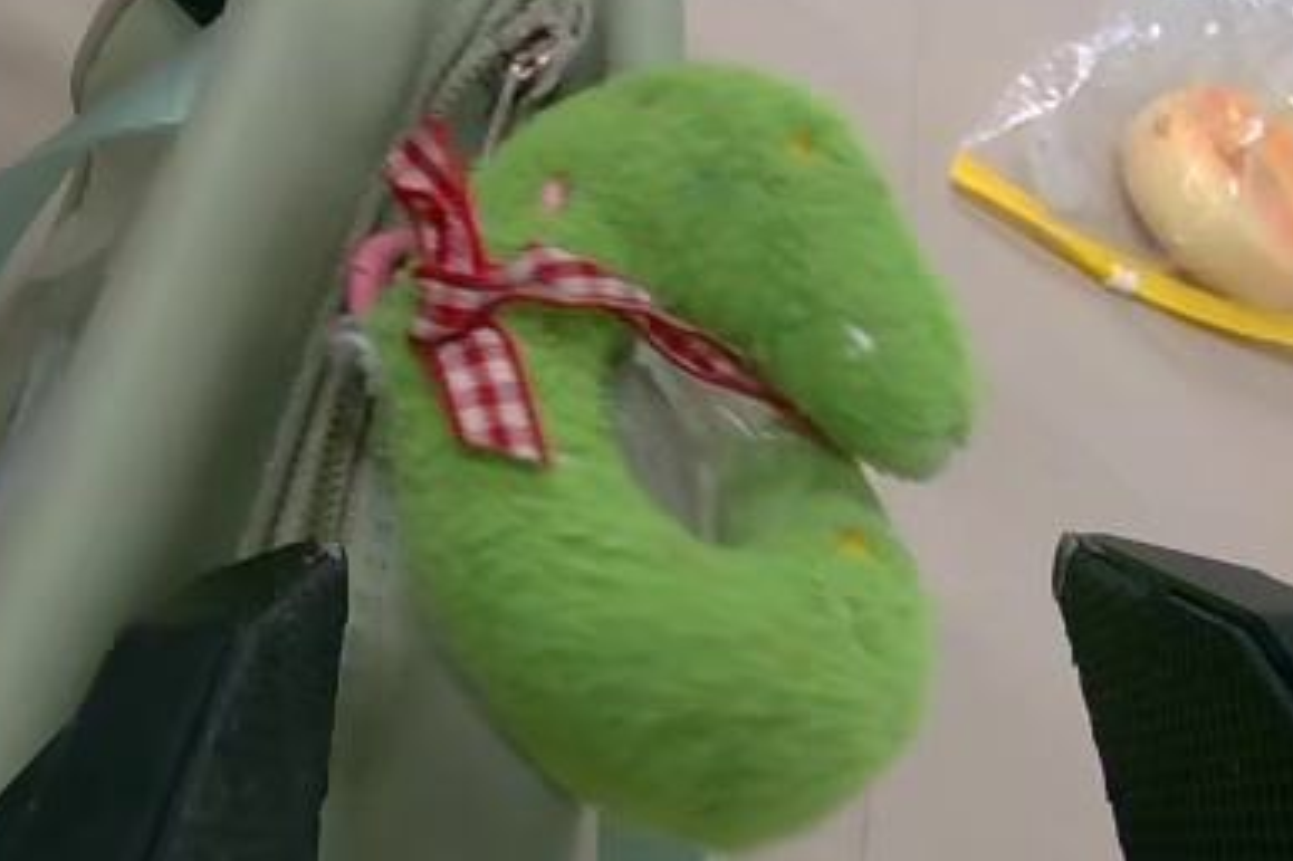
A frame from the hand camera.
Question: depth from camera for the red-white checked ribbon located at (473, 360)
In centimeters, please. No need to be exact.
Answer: Looks like 11 centimeters.

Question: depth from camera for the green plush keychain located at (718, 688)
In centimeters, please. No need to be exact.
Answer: Looks like 10 centimeters.

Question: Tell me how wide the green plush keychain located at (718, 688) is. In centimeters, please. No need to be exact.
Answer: 5 centimeters wide.

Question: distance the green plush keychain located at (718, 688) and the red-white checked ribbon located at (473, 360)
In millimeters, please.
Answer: Close to 34 millimeters.

